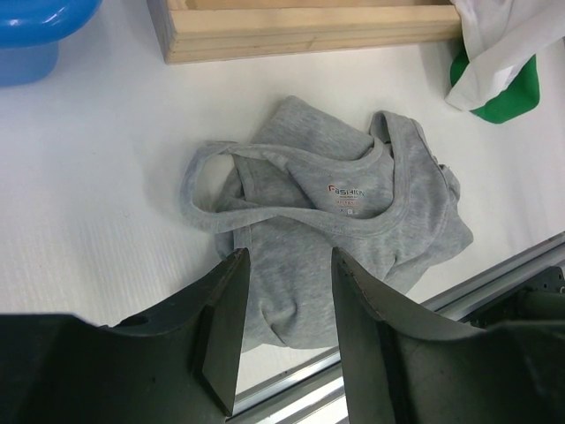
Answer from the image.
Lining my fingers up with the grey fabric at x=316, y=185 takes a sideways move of 2.2 centimetres to the right.
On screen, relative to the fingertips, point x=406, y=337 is lower.
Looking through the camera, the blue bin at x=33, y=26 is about 13.6 centimetres away.
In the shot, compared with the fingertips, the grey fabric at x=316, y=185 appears higher.
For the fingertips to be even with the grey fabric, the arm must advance 11.5 centimetres.
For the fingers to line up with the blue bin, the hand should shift 10.3 centimetres to the left.
